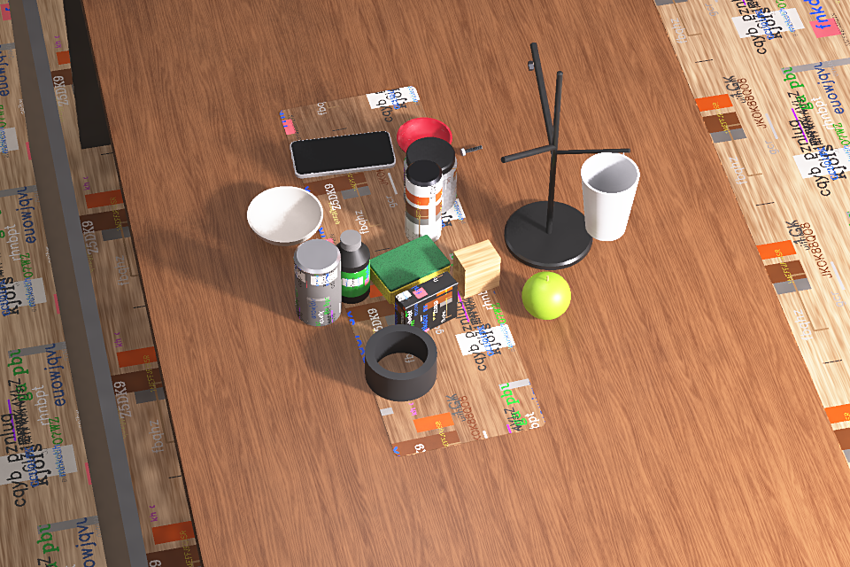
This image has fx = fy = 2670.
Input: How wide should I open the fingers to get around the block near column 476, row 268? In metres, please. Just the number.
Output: 0.07
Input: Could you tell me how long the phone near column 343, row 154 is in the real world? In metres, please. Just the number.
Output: 0.15
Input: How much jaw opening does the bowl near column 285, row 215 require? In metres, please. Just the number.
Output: 0.11
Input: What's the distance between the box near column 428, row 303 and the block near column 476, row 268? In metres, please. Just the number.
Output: 0.10
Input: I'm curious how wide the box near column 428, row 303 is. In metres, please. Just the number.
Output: 0.10
